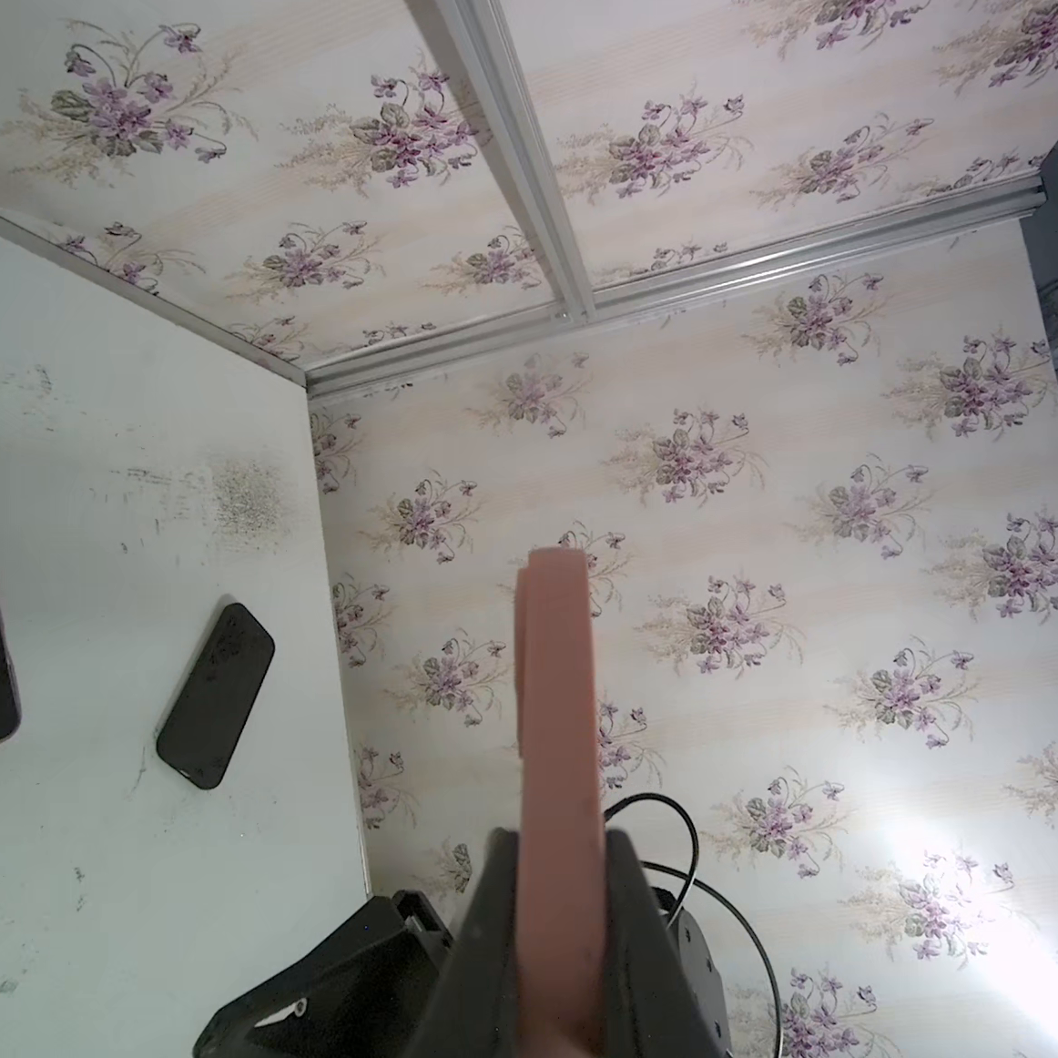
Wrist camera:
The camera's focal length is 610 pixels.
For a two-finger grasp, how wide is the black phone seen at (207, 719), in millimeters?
69 mm
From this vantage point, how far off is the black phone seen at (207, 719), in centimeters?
54.6 cm
